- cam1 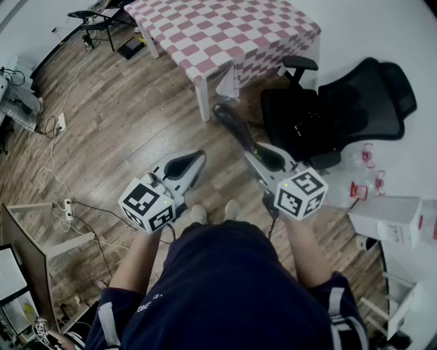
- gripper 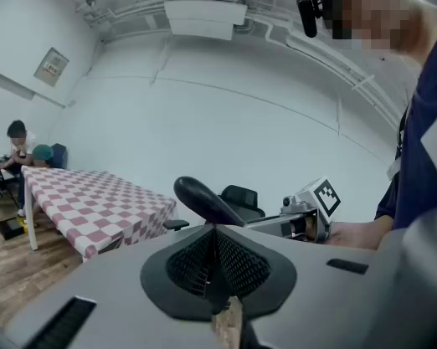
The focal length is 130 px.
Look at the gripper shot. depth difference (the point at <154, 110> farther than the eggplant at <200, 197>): 111 cm
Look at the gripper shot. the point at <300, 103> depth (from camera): 129 cm
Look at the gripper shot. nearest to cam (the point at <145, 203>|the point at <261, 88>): the point at <145, 203>
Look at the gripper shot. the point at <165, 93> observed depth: 129 cm
